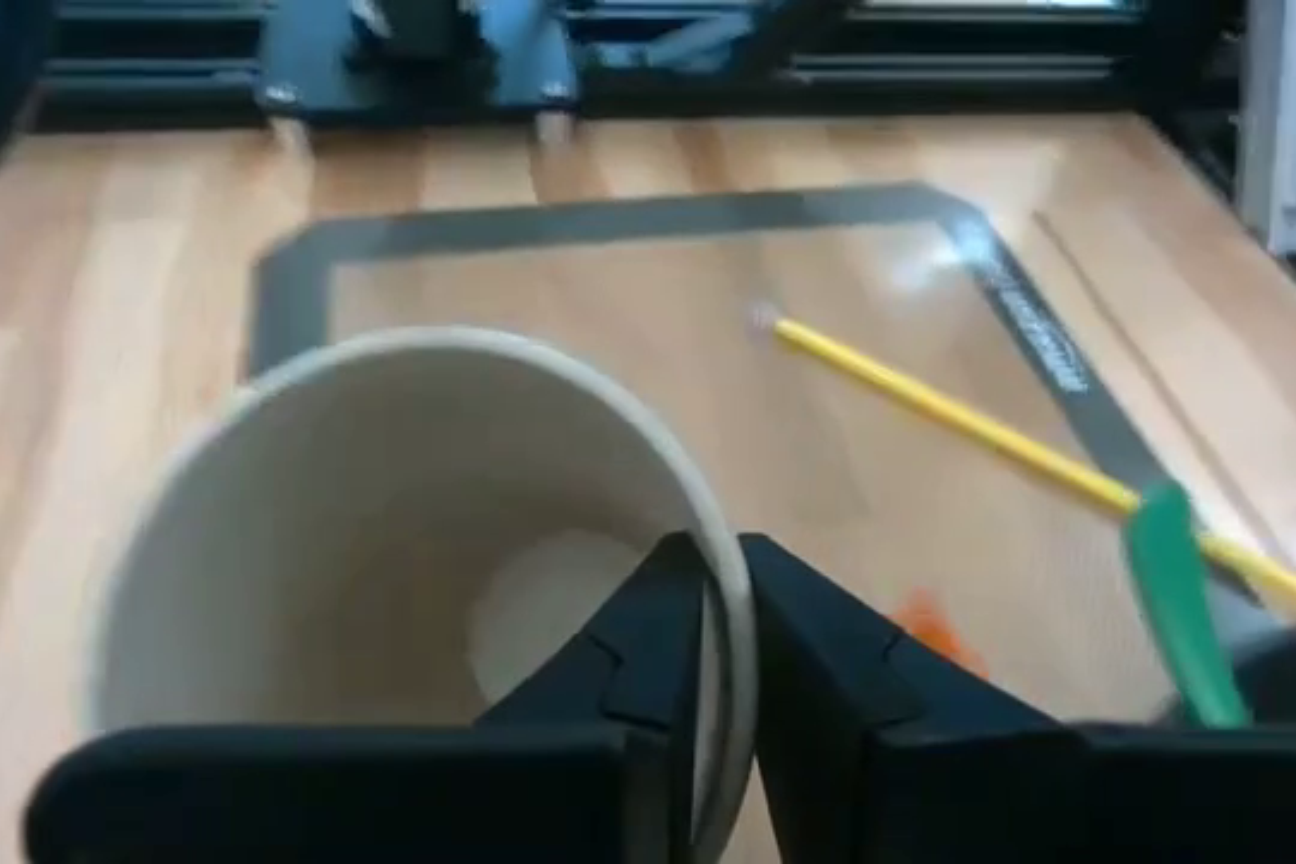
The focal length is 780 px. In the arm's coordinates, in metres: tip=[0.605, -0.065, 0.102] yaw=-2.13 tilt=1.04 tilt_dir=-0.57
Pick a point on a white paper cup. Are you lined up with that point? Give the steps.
White paper cup: at (428, 493)
Spot straight below the gripper: (721, 574)
Error right in the picture ≈ -0.047 m
Error up in the picture ≈ 0.020 m
Picture right, in the arm's axes = (cos(yaw), sin(yaw)) = (cos(-2.13), sin(-2.13)) = (-0.531, -0.848)
Picture up, in the arm's axes = (-sin(yaw), cos(yaw)) = (0.848, -0.531)
Move = error right × picture right + error up × picture up = -0.047 × (-0.531, -0.848) + 0.020 × (0.848, -0.531) = (0.042, 0.029) m
Target = tip + move = (0.605, -0.065) + (0.042, 0.029) = (0.647, -0.036) m
Length of the move = √(0.042² + 0.029²) = 0.051 m
Lined up (within 0.02 m)? 0.051 ≥ 0.02, so no
